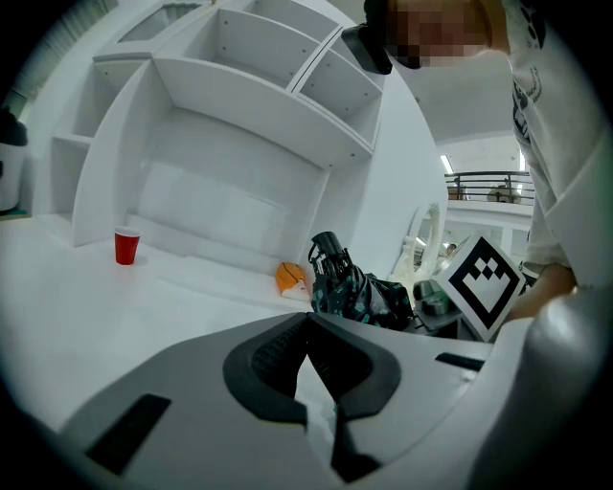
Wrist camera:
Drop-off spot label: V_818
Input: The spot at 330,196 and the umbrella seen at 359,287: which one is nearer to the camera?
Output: the umbrella seen at 359,287
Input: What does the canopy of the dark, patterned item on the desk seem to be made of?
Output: It seems to be made of thin fabric.
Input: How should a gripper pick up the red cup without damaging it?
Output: Grip it gently around the sides so that it doesn't get crushed.
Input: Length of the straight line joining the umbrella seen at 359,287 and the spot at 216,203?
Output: 54.5 cm
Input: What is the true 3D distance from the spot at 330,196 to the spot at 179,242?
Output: 60.0 cm
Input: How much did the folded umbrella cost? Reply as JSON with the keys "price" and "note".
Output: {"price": null, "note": "The photo doesn't show what the umbrella cost."}
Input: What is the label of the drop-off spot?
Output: It's V_818.
